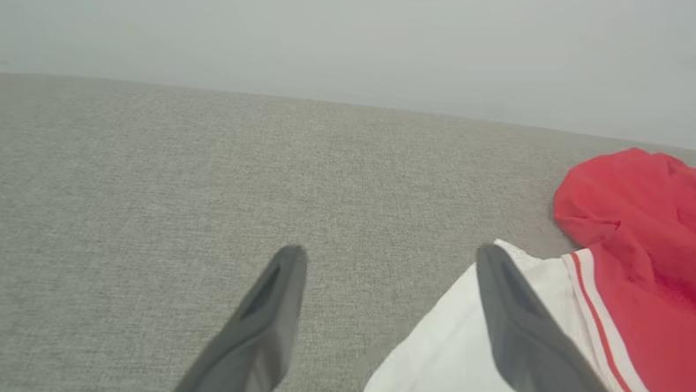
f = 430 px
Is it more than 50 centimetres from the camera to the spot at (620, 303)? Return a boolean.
False
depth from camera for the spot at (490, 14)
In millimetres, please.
Somewhere near 527 millimetres.
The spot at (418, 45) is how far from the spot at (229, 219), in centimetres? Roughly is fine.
My estimate is 39 centimetres.
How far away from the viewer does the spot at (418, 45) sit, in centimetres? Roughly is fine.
Close to 55 centimetres.
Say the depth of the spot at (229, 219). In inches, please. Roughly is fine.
Maybe 10 inches.
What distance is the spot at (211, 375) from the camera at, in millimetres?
Maybe 70 millimetres.
